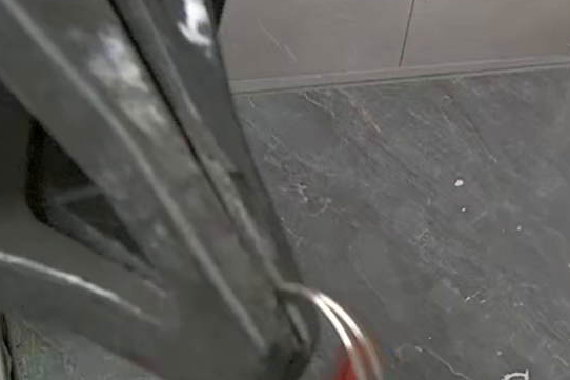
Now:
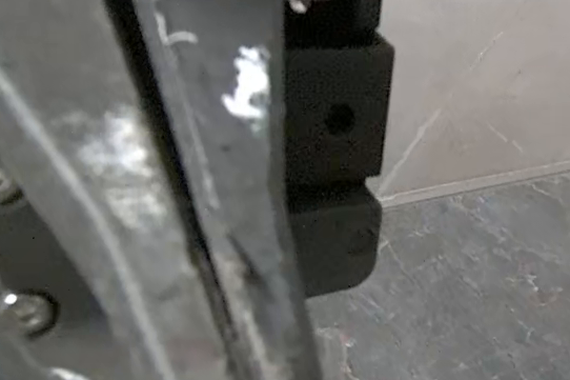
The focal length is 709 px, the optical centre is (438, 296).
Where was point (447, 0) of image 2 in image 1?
out of view
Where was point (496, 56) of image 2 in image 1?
out of view
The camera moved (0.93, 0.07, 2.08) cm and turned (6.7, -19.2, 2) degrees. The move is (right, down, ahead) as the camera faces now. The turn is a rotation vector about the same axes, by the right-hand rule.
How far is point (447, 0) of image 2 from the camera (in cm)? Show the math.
Match in image 1: out of view, so can't triangulate
Depth by eye ~ 66.1 cm
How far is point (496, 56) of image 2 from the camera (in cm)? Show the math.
Match in image 1: out of view, so can't triangulate
Depth by eye ~ 70.9 cm
